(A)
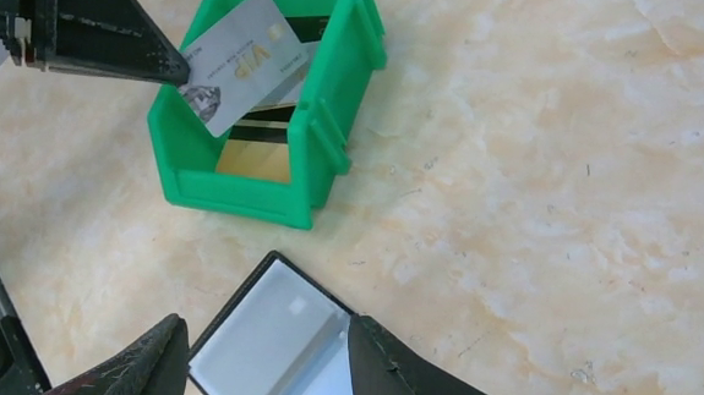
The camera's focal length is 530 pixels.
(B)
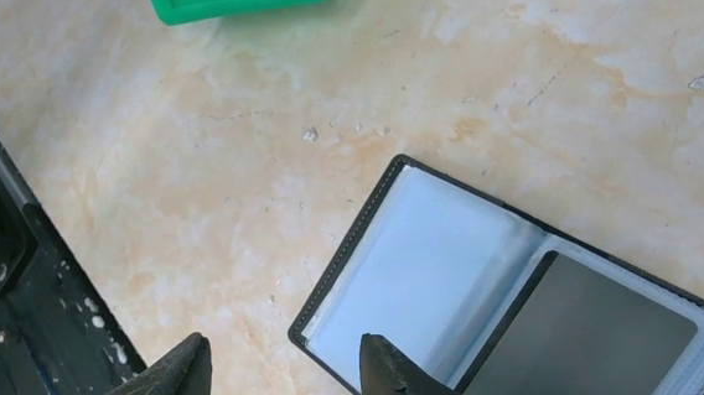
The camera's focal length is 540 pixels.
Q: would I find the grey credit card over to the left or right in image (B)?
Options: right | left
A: right
